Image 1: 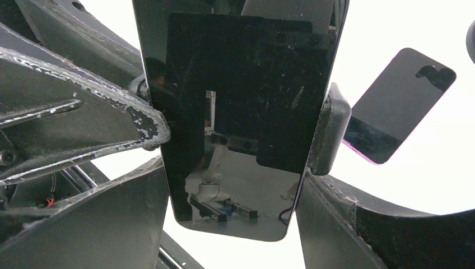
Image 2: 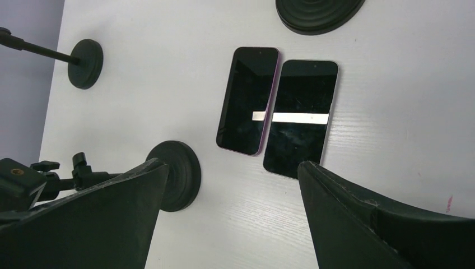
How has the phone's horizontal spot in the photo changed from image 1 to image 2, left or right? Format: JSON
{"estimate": "left"}

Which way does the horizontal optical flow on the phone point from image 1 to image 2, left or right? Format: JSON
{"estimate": "left"}

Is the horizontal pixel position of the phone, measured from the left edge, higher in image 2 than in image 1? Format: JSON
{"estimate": "no"}

